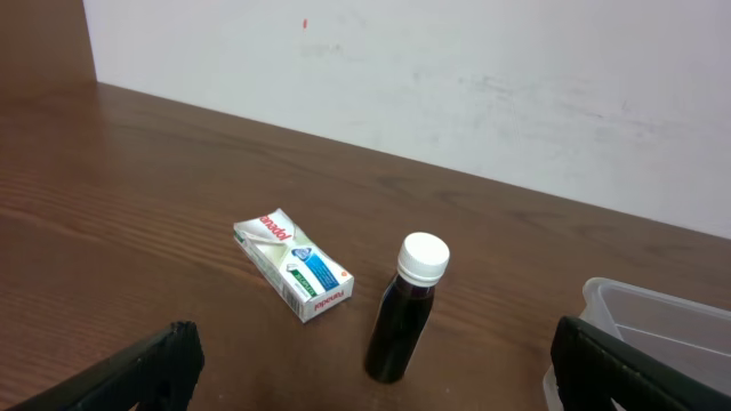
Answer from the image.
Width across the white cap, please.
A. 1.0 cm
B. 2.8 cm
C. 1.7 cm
B. 2.8 cm
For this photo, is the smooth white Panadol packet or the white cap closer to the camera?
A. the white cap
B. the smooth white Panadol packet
A. the white cap
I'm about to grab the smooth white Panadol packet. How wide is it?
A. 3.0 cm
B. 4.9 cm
B. 4.9 cm
